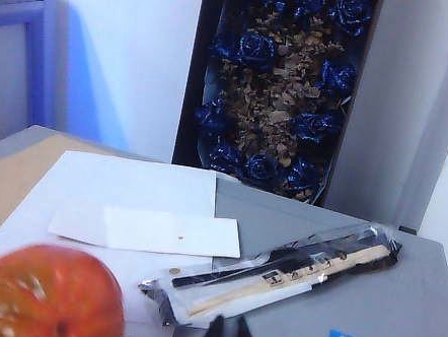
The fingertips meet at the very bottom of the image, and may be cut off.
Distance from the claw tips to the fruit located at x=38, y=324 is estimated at one hundred forty millimetres.
